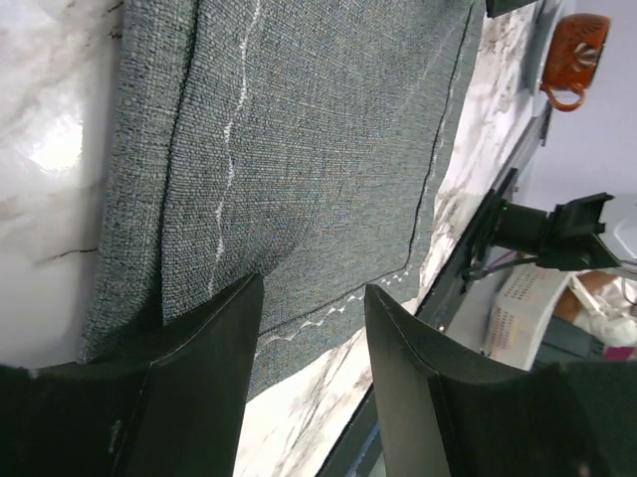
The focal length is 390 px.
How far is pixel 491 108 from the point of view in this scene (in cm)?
37.9

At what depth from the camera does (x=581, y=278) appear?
59.01 inches

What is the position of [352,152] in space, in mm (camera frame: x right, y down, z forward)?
(15, -42, 180)

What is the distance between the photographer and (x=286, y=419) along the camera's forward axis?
0.709ft

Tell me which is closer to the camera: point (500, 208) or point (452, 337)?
point (500, 208)

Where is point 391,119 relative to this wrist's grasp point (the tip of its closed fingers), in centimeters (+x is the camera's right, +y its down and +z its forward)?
(4.2, -8.2, 5.0)

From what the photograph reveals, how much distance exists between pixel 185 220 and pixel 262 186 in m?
0.034

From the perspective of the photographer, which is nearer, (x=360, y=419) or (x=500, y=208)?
(x=360, y=419)

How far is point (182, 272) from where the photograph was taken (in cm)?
11.7

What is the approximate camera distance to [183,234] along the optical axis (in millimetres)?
113

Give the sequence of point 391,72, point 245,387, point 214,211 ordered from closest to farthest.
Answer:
point 214,211 < point 245,387 < point 391,72

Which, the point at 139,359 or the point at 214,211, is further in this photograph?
the point at 214,211

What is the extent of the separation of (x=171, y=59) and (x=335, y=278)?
13.7 centimetres

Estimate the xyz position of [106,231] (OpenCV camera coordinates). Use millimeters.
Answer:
(-53, -3, 96)

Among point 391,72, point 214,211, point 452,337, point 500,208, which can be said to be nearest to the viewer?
point 214,211

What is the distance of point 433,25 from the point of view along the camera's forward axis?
20.4cm

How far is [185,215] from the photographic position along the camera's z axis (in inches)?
4.40

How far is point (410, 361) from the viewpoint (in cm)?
7.8

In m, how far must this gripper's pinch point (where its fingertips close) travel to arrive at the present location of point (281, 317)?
0.031

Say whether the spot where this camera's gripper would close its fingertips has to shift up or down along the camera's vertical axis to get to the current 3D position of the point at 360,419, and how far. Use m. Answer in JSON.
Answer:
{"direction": "down", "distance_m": 0.132}

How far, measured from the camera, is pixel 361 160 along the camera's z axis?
0.189 m

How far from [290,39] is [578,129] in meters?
0.744

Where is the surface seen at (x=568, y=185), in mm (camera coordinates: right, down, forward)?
(487, -114, 759)

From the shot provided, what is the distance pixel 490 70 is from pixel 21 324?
1.223ft

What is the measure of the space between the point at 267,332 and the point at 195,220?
68mm

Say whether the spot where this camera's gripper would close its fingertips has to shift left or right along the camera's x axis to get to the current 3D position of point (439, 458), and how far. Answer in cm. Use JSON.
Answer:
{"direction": "right", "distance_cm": 2.6}

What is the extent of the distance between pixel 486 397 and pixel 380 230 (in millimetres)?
193
